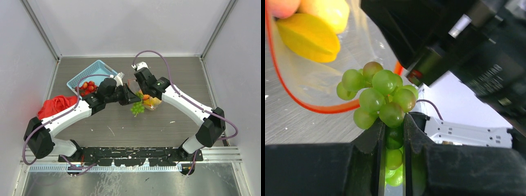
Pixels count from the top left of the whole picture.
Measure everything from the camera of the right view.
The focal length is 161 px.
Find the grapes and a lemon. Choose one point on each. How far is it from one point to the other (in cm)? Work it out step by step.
Grapes: at (381, 98), depth ≈ 12.4 cm
Lemon: at (310, 36), depth ≈ 23.6 cm
Offset across the image ≈ 14.8 cm
Depth offset = 23.6 - 12.4 = 11.2 cm
Total distance = √(offset across the image² + depth offset²) = √(14.8² + 11.2²) = 18.6 cm
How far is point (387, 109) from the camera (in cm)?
12.0
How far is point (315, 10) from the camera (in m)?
0.24
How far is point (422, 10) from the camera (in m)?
0.11
